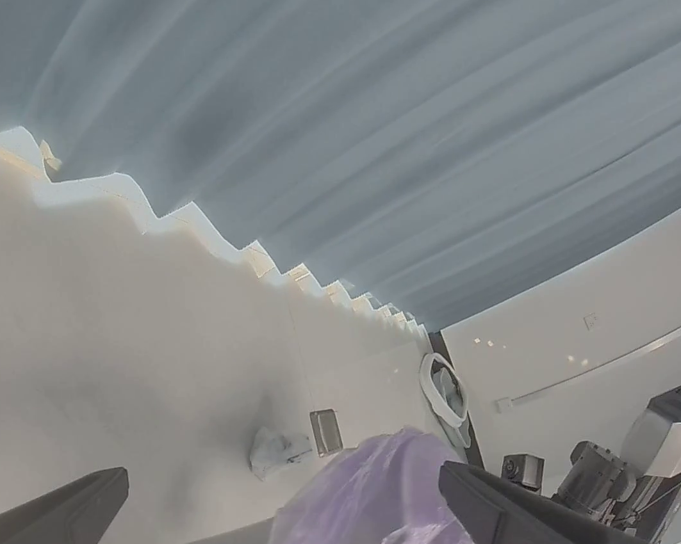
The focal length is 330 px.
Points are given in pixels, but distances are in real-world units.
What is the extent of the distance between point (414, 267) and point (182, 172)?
2.879 feet

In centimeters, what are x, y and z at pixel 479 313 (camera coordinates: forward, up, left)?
(214.0, -25.4, -91.4)

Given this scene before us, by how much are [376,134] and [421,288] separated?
3.031ft

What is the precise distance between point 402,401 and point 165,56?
55.16 inches

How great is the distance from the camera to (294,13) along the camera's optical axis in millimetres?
437

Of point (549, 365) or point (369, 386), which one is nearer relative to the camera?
point (369, 386)

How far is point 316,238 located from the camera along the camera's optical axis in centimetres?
87.9

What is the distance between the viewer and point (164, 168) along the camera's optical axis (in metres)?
0.57

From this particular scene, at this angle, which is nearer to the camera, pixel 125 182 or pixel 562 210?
pixel 125 182

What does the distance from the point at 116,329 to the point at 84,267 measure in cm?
12.1

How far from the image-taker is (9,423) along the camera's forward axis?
0.829 ft

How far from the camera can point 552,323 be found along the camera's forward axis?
6.306 ft

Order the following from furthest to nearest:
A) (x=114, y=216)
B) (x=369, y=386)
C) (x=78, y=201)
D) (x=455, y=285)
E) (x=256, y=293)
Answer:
(x=455, y=285) > (x=369, y=386) > (x=256, y=293) > (x=114, y=216) > (x=78, y=201)

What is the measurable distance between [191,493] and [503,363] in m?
2.05

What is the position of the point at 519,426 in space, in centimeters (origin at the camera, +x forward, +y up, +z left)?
(186.7, -92.2, -115.0)

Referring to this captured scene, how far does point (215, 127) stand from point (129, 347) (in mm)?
403

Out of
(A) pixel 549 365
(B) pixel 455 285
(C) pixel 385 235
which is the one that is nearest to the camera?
(C) pixel 385 235

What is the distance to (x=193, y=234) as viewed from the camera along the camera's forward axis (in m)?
0.74

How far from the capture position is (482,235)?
44.43 inches

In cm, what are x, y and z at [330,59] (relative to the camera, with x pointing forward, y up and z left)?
(46.3, 31.9, 0.5)

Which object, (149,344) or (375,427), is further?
(375,427)

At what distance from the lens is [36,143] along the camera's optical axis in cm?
40.7

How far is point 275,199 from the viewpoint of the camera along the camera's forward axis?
0.72 metres
